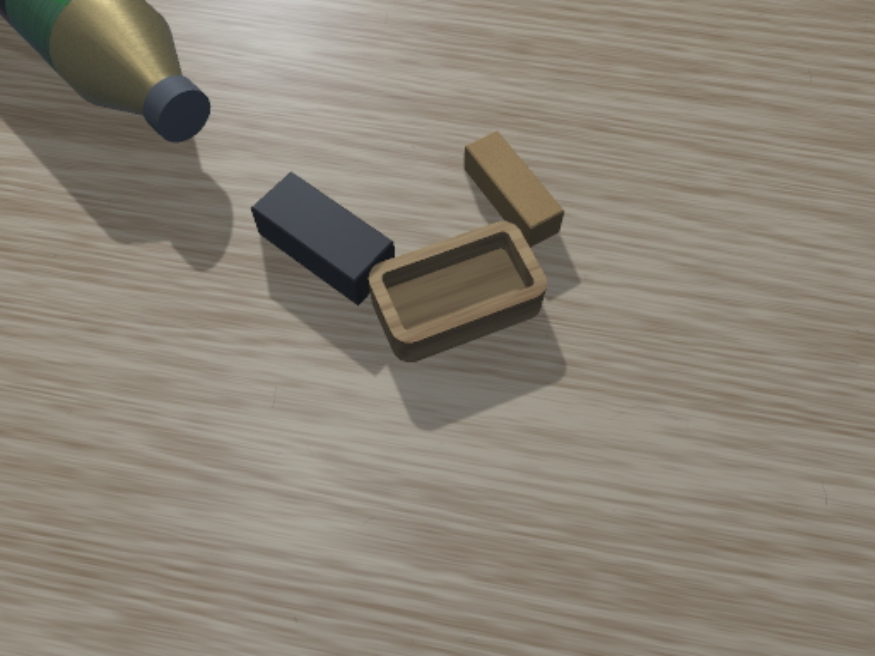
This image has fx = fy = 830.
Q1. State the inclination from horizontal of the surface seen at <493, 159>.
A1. 1°

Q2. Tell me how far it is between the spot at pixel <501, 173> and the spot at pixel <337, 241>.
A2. 0.089 m

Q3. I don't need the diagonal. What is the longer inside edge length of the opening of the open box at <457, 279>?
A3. 0.064 m

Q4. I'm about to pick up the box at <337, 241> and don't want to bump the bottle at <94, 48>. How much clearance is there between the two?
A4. 0.057 m

